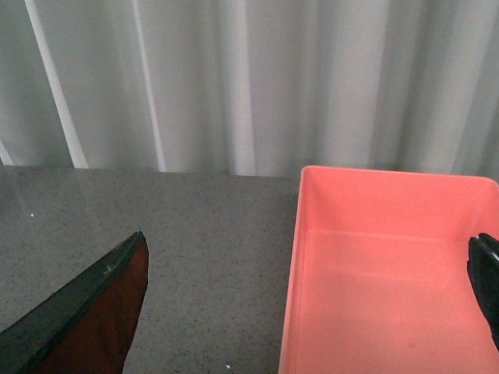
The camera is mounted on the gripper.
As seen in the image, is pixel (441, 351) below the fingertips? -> yes
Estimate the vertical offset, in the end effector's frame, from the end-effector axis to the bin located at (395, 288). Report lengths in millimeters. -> 295 millimetres down
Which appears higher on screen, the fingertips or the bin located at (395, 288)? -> the fingertips
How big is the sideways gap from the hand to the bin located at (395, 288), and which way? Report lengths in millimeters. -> 140 millimetres right
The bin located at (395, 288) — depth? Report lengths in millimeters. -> 457 millimetres
